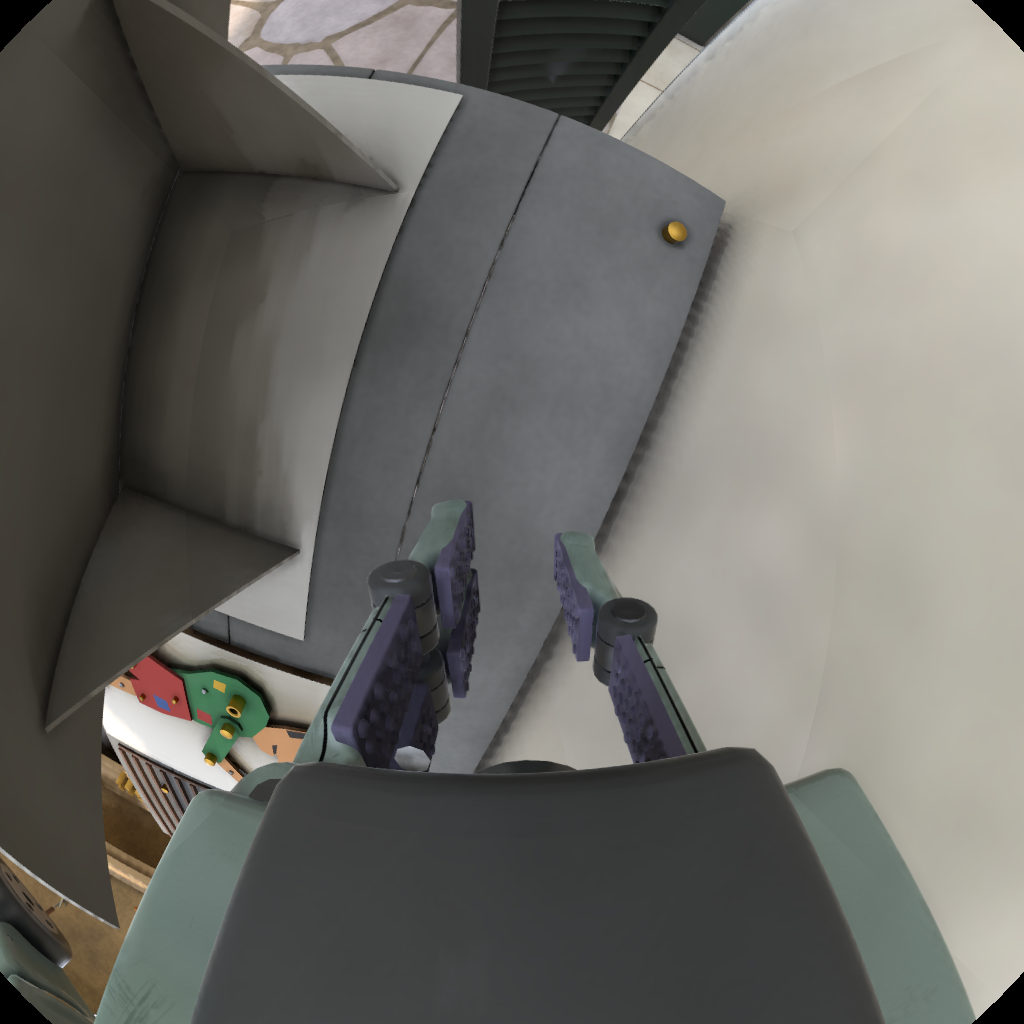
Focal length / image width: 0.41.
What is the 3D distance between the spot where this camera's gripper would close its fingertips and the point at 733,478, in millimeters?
134

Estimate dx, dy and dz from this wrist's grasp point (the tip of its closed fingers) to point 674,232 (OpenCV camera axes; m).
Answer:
(0.103, -0.202, 0.079)

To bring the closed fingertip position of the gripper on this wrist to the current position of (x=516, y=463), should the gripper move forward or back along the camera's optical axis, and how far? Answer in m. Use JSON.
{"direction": "forward", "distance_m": 0.139}

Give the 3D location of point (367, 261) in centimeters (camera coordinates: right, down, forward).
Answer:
(-8.7, -15.1, 20.8)

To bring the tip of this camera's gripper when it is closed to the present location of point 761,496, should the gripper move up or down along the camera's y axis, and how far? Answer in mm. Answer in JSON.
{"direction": "up", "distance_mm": 30}

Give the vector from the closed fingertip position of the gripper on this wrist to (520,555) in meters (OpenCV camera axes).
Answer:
(0.005, 0.009, 0.165)

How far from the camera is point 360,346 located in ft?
0.76

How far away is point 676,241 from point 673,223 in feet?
0.04

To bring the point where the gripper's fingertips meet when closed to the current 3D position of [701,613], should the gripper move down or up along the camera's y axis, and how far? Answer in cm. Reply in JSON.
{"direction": "down", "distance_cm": 2.8}

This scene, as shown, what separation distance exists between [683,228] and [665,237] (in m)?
0.01

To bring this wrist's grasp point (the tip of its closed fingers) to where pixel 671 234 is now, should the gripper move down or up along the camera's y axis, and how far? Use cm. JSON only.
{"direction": "up", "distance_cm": 20.1}

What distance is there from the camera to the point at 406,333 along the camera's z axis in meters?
0.23

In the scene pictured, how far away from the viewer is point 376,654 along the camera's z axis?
2.60 inches

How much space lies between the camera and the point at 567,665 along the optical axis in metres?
0.31

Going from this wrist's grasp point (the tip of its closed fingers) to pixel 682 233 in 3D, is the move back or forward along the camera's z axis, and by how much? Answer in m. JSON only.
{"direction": "forward", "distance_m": 0.080}

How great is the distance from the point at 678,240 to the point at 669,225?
0.01 metres

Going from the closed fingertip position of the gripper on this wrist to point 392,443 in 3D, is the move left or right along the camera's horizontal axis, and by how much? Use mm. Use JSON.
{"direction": "left", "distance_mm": 78}

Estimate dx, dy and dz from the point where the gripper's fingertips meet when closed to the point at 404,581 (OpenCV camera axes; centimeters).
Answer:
(-2.5, -0.7, -4.3)

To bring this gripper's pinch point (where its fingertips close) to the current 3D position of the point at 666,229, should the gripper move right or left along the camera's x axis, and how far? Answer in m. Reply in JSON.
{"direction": "right", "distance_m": 0.099}

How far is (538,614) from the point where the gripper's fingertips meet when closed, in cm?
19.6
